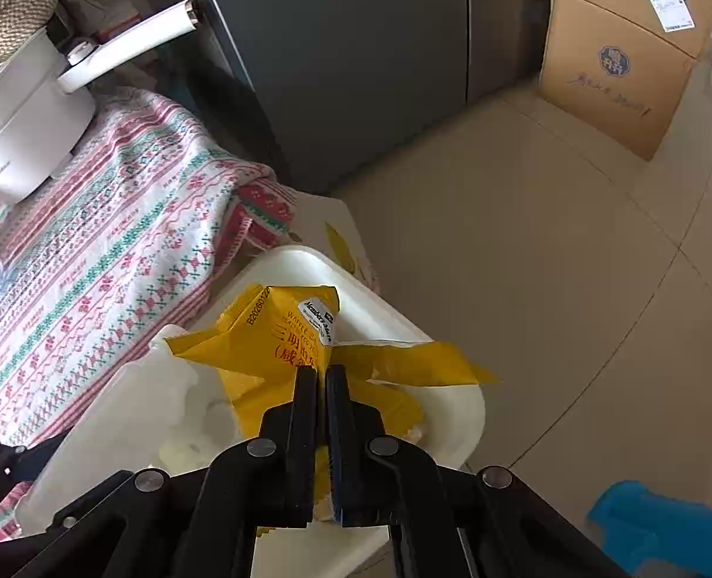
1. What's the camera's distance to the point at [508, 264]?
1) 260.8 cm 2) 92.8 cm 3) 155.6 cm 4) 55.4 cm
4
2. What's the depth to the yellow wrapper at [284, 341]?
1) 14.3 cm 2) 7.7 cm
1
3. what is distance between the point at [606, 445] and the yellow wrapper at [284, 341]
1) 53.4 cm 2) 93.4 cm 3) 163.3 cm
1
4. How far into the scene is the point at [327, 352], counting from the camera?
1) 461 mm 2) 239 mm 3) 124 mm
3
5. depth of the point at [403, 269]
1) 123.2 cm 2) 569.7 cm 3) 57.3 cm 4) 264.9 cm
3
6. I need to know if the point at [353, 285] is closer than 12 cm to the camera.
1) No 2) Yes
1
